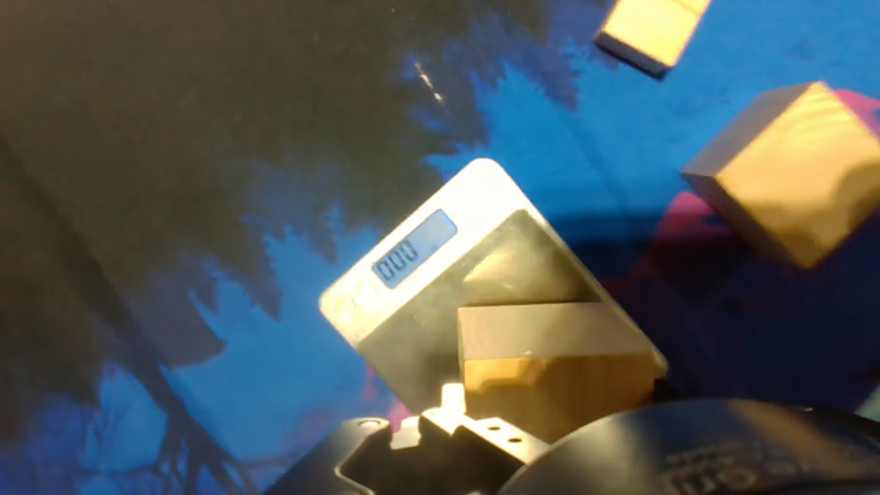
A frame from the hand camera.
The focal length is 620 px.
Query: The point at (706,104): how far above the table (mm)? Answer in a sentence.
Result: Its height is 0 mm.
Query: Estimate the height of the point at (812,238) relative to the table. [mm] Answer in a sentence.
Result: It's 50 mm up.
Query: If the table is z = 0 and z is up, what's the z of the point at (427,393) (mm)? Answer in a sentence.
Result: Its height is 16 mm.
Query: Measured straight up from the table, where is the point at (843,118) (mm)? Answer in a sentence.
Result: It's 51 mm up.
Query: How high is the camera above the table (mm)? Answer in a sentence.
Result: The camera is at 285 mm.
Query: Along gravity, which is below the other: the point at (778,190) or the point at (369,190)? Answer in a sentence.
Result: The point at (369,190) is lower.
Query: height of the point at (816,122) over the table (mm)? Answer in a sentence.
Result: Its height is 50 mm.
